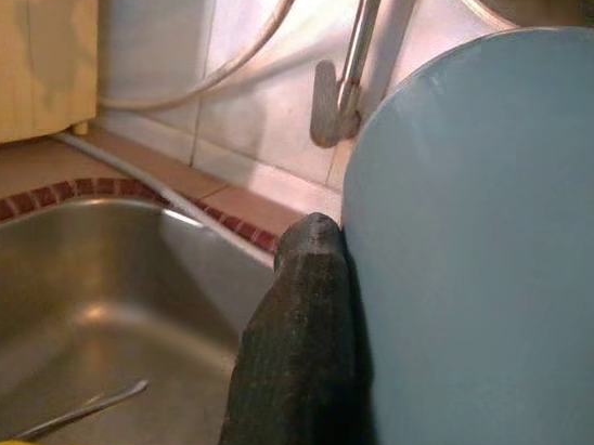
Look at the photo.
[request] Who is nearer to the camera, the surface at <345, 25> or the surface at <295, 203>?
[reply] Looks like the surface at <345, 25>.
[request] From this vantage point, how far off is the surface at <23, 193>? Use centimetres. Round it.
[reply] About 37 centimetres.
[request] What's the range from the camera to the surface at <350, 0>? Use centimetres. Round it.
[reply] Maybe 38 centimetres.
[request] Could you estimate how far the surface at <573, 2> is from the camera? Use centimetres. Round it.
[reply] Roughly 27 centimetres from the viewpoint.
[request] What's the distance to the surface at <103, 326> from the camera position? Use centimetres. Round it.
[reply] Roughly 45 centimetres.
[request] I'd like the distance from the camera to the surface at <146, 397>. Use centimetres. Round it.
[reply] I'd say 41 centimetres.
